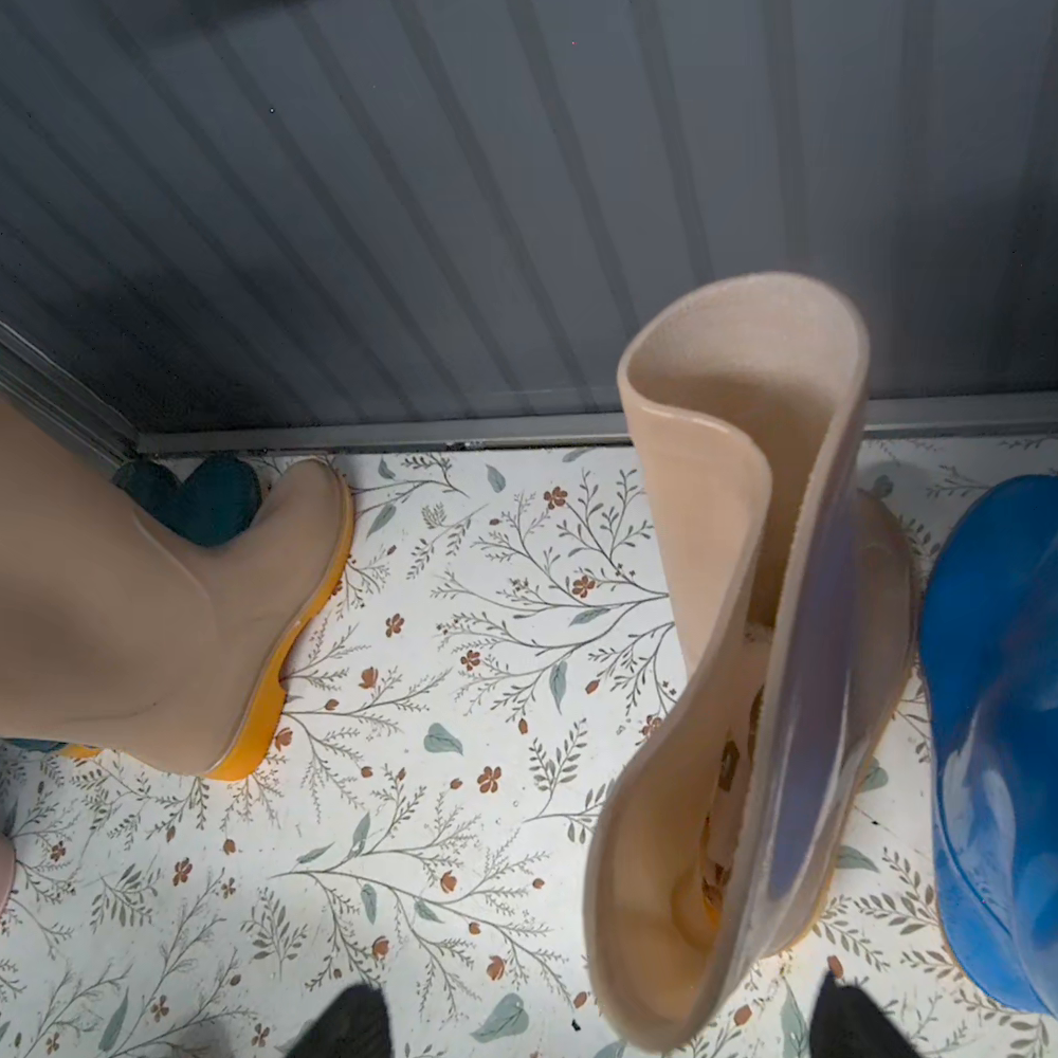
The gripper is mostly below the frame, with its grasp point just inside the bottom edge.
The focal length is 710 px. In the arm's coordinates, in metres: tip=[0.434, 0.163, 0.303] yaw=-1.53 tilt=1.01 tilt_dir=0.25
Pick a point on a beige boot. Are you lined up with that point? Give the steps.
Beige boot: at (742, 375)
Spot straight below the gripper: (661, 1031)
Offset right in the picture: about 0.025 m
Offset up in the picture: about 0.129 m
Picture right, in the arm's axes = (cos(yaw), sin(yaw)) = (cos(-1.53), sin(-1.53)) = (0.041, -0.999)
Picture up, in the arm's axes = (-sin(yaw), cos(yaw)) = (0.999, 0.041)
Move = offset right * picture right + offset up * picture up = 0.025 * (0.041, -0.999) + 0.129 * (0.999, 0.041) = (0.130, -0.020) m
New position = tip + move = (0.434, 0.163) + (0.130, -0.020) = (0.564, 0.143) m
Length of the move = sqrt(0.130^2 + (-0.020)^2) = 0.132 m
Lined up (within 0.02 m)? 0.132 >= 0.02, so no
